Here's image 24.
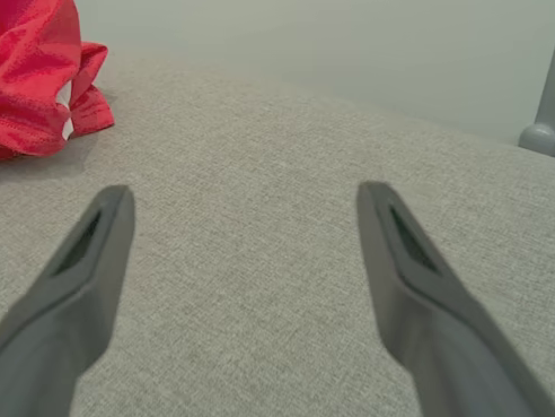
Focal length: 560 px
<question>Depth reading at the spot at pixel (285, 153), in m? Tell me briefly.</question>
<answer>The spot at pixel (285, 153) sits about 0.361 m away.</answer>
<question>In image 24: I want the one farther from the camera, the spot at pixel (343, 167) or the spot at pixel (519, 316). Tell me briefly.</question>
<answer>The spot at pixel (343, 167) lies farther out.</answer>
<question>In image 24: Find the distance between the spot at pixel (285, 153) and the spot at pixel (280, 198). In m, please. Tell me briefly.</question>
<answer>My estimate is 0.052 m.</answer>
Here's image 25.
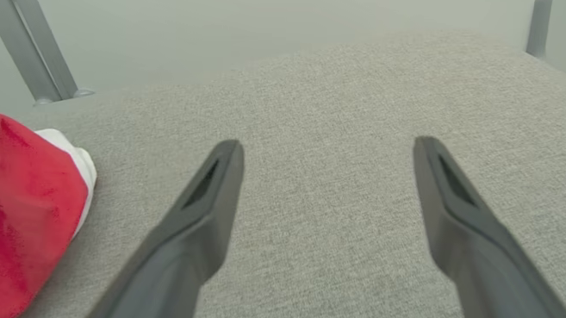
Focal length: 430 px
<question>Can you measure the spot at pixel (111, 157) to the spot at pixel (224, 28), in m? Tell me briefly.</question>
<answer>About 0.483 m.</answer>
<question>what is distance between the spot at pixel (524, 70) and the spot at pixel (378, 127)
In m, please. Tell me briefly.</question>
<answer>Best guess: 0.175 m.</answer>
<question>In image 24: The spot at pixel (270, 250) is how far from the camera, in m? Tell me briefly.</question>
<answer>About 0.282 m.</answer>
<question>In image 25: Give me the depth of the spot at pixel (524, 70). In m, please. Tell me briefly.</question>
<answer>Its depth is about 0.379 m.</answer>
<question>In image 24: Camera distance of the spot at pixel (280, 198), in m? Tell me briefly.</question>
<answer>0.318 m, roughly.</answer>
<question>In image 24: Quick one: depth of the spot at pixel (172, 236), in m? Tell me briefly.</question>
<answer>It's 0.291 m away.</answer>
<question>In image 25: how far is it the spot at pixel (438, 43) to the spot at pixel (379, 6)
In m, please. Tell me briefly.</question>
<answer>0.380 m or so.</answer>
